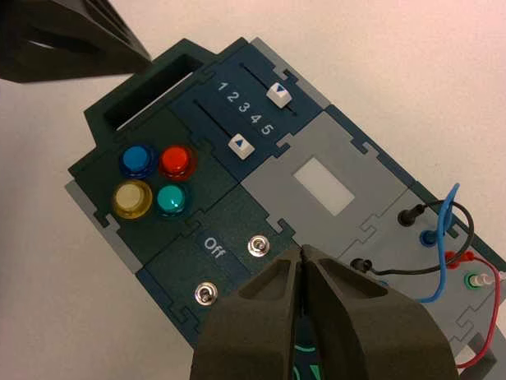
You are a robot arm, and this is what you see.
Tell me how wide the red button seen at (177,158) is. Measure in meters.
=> Roughly 0.027 meters.
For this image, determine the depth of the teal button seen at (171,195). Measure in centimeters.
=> Roughly 27.4 centimeters.
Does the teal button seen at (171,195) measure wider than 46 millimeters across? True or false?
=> False.
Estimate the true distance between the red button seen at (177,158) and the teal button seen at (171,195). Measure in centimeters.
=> Roughly 3.1 centimeters.
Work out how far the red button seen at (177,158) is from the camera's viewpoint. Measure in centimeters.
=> Roughly 28.2 centimeters.
